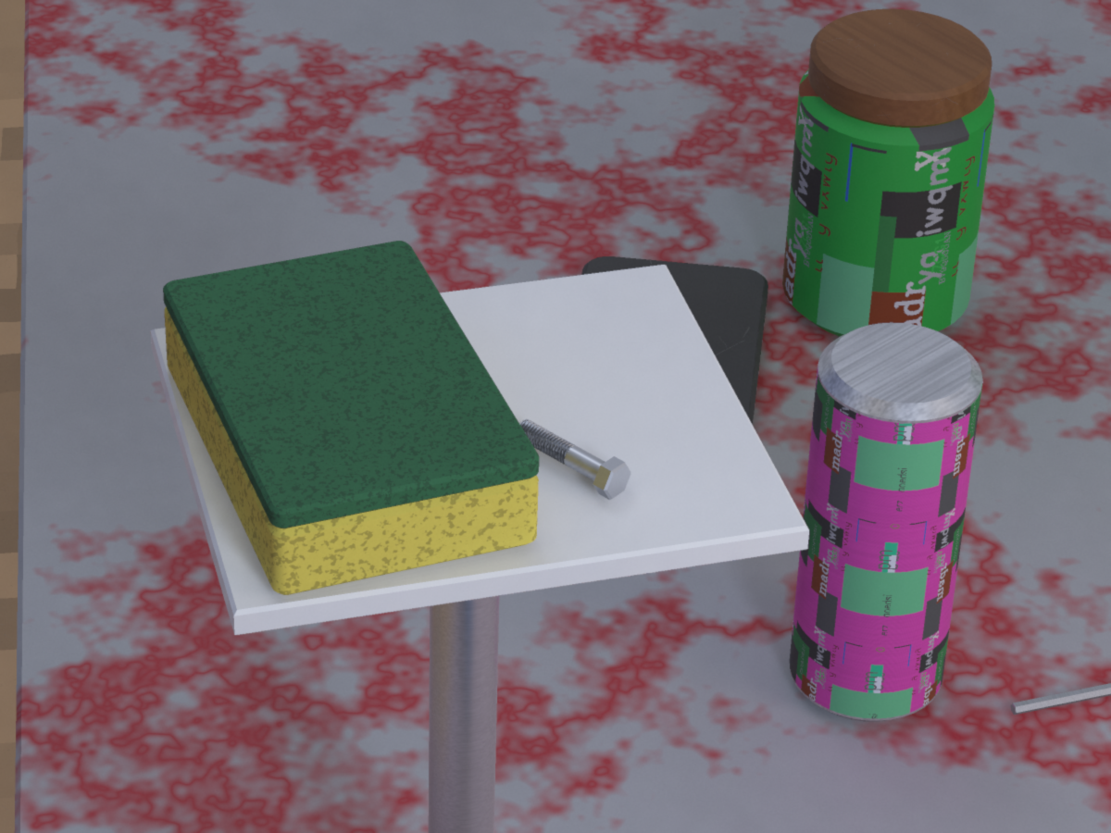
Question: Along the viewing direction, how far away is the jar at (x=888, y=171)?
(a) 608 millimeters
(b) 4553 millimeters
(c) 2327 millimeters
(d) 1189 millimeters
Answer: d

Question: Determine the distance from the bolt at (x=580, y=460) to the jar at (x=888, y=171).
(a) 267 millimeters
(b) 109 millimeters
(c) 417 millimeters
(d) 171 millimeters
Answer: c

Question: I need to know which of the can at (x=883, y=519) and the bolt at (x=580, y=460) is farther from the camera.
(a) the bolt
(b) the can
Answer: b

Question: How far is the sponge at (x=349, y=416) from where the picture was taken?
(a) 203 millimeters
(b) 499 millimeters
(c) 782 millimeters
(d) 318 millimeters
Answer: c

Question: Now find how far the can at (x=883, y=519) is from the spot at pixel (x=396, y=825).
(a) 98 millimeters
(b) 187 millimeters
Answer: b

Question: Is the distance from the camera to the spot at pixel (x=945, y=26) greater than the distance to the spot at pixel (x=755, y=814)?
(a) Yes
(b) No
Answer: a

